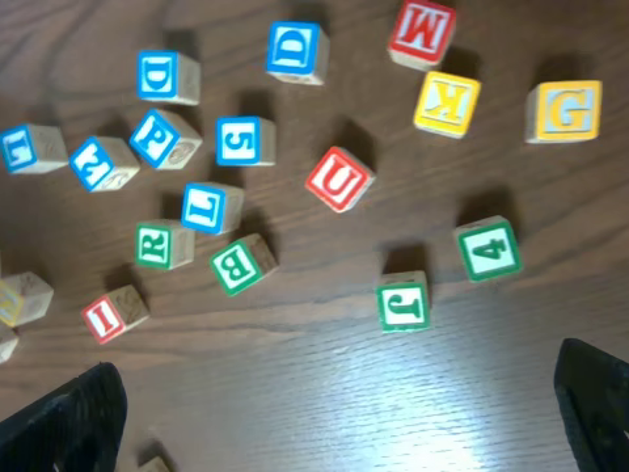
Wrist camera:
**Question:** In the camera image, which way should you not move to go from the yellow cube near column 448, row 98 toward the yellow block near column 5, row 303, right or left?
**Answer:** right

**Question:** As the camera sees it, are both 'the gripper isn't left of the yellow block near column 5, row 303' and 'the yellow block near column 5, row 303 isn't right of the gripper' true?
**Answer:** yes

